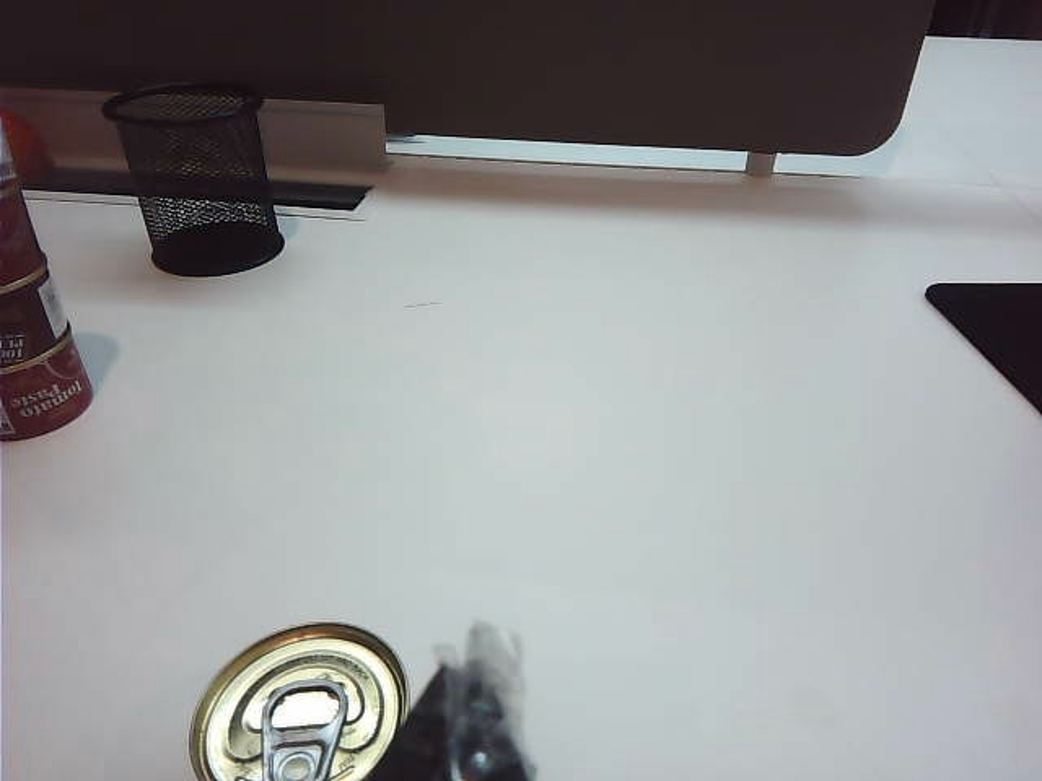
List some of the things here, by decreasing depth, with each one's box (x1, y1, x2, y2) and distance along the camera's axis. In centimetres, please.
1. red round object: [0, 109, 54, 181], 63.1 cm
2. black desk divider panel: [0, 0, 933, 155], 59.6 cm
3. black mouse pad: [926, 283, 1042, 412], 44.2 cm
4. black mesh pen holder: [103, 85, 285, 277], 43.3 cm
5. red tomato paste can: [0, 329, 93, 441], 33.5 cm
6. red tomato paste can: [0, 267, 68, 368], 32.2 cm

